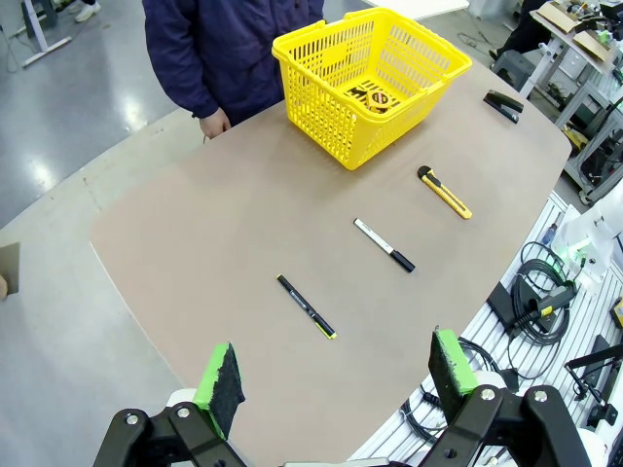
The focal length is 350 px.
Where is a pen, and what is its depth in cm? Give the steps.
Position in the image: (306, 305)
Endpoints: (277, 276), (334, 338)
Span in the image = √((334 − 277)² + (338 − 276)²) = 84 px
Real span ≈ 13.5 cm
Distance from the camera = focal length × real span / span in the image = 350 × 13.5 / 84 = 56.2 cm
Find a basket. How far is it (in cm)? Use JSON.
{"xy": [428, 68], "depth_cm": 70.1}
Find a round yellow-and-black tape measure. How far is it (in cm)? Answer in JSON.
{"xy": [373, 95], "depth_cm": 77.5}
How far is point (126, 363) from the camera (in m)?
1.23
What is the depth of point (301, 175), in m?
0.66
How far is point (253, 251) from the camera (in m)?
0.58
